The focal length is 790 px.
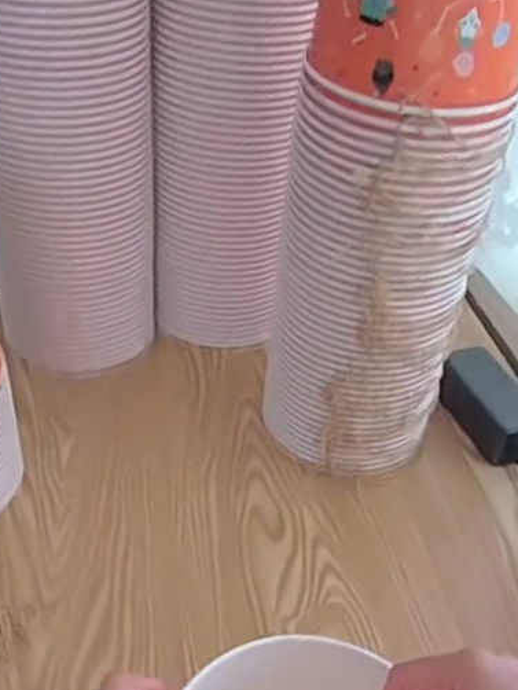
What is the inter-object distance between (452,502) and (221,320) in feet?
1.072

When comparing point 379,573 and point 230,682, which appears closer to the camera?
point 230,682

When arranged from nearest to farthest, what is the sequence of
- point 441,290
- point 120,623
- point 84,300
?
1. point 120,623
2. point 441,290
3. point 84,300

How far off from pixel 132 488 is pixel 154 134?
33.9 centimetres

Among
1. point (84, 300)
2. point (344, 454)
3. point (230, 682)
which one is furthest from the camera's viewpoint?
point (84, 300)

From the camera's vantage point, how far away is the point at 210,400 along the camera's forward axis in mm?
828

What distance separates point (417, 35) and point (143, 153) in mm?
323

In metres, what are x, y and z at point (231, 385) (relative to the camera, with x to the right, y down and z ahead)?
(-0.029, 0.045, 0.845)

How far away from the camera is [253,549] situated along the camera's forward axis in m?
0.668

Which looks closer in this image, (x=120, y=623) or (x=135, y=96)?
(x=120, y=623)

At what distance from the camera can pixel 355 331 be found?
655 millimetres

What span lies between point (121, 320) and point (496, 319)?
1.505 feet

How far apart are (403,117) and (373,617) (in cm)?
37.3

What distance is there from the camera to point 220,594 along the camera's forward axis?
2.058 ft

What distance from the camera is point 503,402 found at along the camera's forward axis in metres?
0.775

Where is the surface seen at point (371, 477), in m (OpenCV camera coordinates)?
(0.106, 0.127, 0.741)

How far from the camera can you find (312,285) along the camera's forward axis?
67.4 cm

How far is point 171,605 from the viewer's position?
24.21 inches

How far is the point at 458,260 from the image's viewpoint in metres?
0.648

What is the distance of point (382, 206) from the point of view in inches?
23.33

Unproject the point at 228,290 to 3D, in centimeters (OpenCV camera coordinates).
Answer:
(-3.3, -5.6, 87.7)

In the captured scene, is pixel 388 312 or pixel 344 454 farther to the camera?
pixel 344 454

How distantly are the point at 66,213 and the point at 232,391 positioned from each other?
23.9 cm
